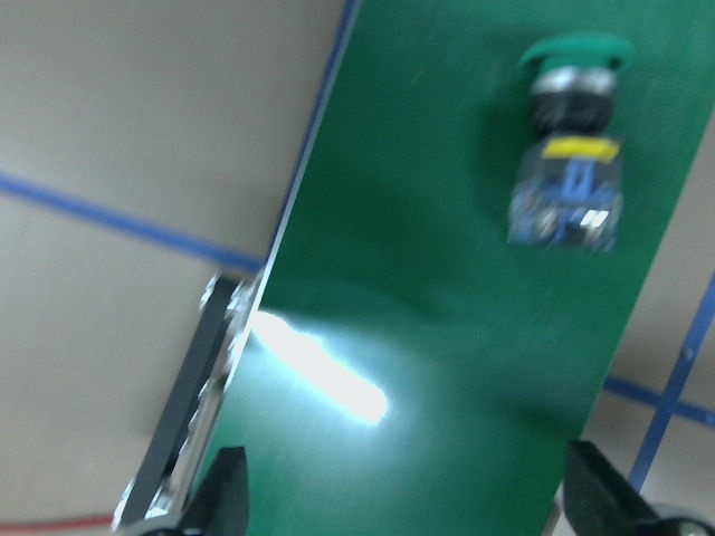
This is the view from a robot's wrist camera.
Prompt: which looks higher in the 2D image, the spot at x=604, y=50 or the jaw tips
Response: the spot at x=604, y=50

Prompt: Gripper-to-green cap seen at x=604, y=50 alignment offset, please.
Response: 8.0cm to the right, then 13.6cm up

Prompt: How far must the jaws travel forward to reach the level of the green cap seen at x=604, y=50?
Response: roughly 5.3cm

